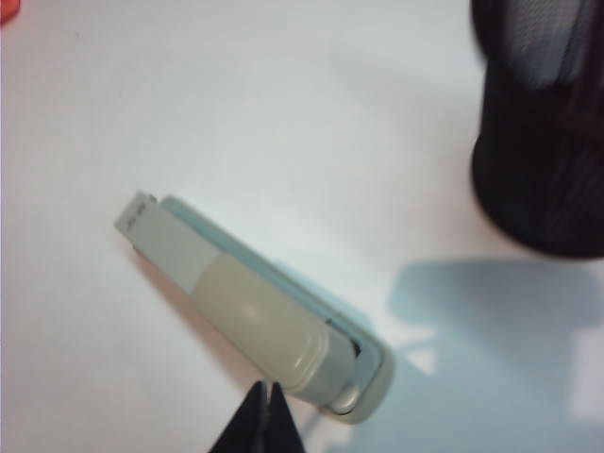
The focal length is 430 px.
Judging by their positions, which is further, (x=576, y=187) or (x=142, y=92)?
(x=142, y=92)

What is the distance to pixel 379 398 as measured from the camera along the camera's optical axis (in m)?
0.19

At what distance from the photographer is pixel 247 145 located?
10.18 inches

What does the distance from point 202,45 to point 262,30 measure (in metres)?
0.05

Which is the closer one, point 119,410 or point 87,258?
point 119,410

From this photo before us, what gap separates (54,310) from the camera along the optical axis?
267 millimetres

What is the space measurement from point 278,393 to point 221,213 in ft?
0.56

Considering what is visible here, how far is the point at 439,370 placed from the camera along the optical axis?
188mm

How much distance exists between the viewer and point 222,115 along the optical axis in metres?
0.27

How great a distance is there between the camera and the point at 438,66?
23.1 cm

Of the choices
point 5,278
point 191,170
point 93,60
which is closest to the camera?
point 191,170

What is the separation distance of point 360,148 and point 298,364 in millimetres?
128

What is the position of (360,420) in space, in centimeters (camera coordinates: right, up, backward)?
(2.4, -8.6, -19.0)

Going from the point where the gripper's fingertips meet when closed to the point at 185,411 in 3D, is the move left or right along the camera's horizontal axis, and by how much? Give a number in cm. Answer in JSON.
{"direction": "left", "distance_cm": 5.3}

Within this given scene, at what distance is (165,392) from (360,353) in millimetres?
107

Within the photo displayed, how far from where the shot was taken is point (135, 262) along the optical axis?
25.9 cm

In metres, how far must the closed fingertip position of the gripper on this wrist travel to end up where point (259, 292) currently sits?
0.07

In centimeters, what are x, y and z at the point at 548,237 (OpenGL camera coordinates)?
(10.1, -0.5, -18.0)

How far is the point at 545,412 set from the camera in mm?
172

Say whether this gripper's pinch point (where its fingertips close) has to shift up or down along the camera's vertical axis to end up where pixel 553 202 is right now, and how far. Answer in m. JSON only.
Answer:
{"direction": "up", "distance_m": 0.045}

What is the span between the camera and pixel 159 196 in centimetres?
26.9

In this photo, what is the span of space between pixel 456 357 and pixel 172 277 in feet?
0.43

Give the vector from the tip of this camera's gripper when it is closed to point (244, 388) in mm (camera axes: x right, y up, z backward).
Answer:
(-22, -44, -117)

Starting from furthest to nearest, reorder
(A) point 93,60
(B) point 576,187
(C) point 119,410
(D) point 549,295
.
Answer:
(A) point 93,60 > (C) point 119,410 > (D) point 549,295 > (B) point 576,187

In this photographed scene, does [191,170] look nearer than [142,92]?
Yes

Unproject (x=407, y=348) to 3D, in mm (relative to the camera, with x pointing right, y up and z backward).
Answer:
(45, -56, -195)

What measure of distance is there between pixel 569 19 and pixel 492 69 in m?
0.05
